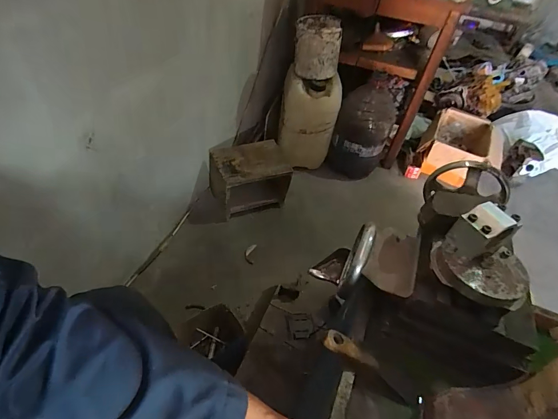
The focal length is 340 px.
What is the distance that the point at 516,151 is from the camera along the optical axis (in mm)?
1732

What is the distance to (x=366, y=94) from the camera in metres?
1.434

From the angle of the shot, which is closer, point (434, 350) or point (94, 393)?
point (94, 393)

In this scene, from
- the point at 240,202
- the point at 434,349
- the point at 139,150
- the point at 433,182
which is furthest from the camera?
the point at 240,202

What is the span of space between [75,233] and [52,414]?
2.787 feet

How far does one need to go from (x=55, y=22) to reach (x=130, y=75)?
0.189m

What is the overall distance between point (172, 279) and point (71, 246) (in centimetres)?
35.6

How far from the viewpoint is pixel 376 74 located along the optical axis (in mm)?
1441

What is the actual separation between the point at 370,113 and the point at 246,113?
1.905 ft

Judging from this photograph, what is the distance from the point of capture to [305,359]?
890 millimetres

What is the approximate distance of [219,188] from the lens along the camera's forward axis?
1.269m

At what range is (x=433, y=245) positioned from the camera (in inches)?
19.72

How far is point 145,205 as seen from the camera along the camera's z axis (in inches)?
42.99

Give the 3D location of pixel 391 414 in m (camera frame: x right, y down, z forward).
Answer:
(0.156, 0.288, 0.493)

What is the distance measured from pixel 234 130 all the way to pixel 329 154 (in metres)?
0.457

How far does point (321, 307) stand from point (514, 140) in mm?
1496

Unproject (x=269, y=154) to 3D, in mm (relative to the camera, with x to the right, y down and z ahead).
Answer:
(-44, -224, 1387)

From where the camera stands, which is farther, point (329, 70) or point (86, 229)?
point (329, 70)

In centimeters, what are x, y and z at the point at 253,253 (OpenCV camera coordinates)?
(-10.2, 16.8, 128.9)

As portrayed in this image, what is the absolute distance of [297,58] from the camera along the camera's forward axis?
1.377 m

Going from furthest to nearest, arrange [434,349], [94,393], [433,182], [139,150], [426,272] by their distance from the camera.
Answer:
[139,150]
[433,182]
[434,349]
[426,272]
[94,393]

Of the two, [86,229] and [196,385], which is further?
[86,229]

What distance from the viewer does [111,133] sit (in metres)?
0.852
